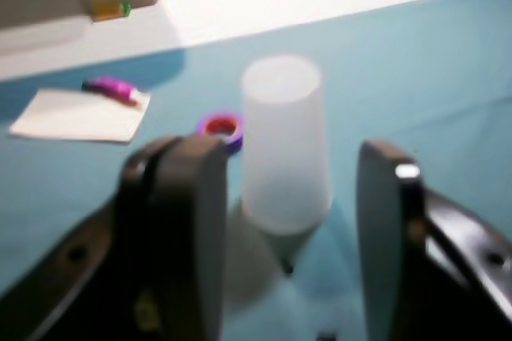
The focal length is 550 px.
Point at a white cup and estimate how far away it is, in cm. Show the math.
Location: (288, 196)
Edges: (287, 55), (287, 234)
Apparent size = 234 - 55 = 179 px
Actual size ≈ 14.9 cm
Depth = focal length · actual size / apparent size = 550 · 14.9 / 179 = 45.8 cm
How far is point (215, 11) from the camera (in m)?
0.74
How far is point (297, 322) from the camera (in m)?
0.41
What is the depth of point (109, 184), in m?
0.52
